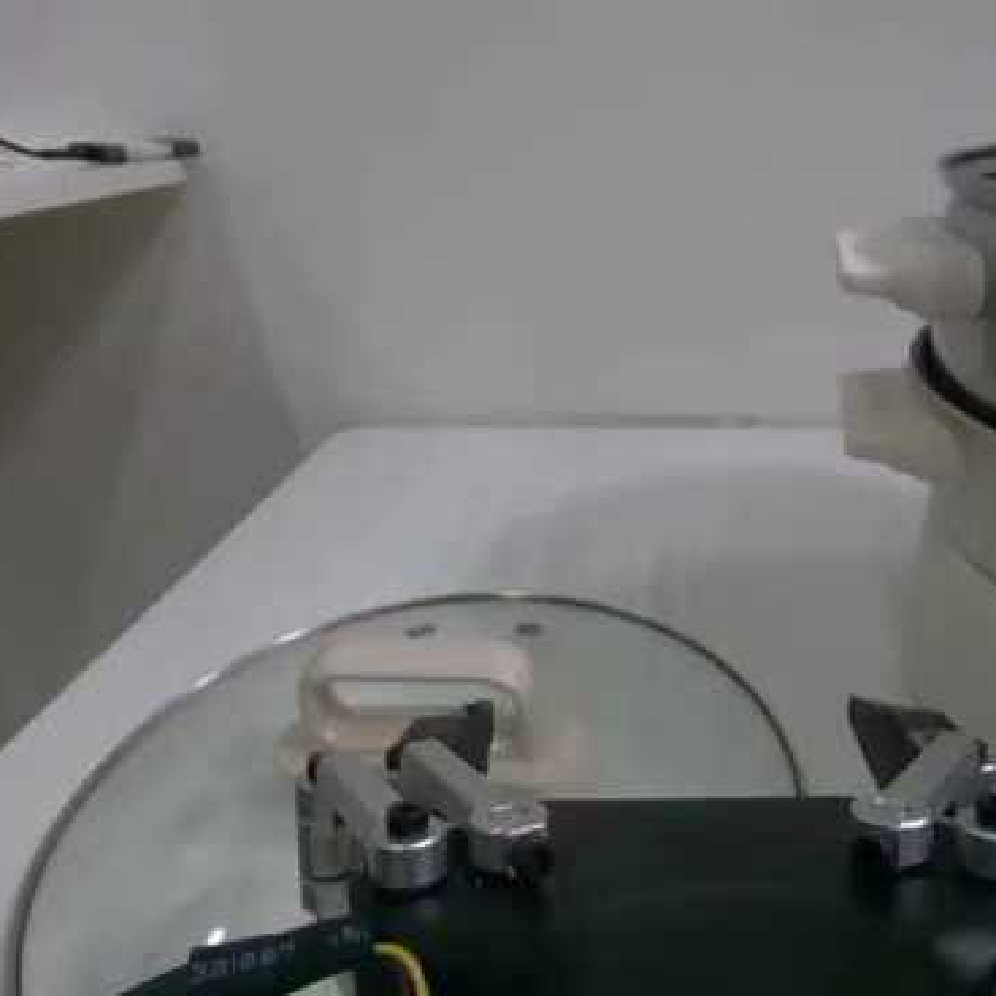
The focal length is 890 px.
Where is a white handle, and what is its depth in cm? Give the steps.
Position in the image: (905, 263)
Endpoints: (840, 269), (983, 269)
Size in pixels = 983 - 840 = 143 px
Real size: about 4.6 cm
Depth = focal length * real size / size in pixels = 890 * 4.6 / 143 = 28.6 cm
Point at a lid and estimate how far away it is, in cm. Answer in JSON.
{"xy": [634, 718], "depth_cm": 38.5}
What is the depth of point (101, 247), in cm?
68.5
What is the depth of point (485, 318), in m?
0.683
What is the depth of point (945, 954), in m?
0.131
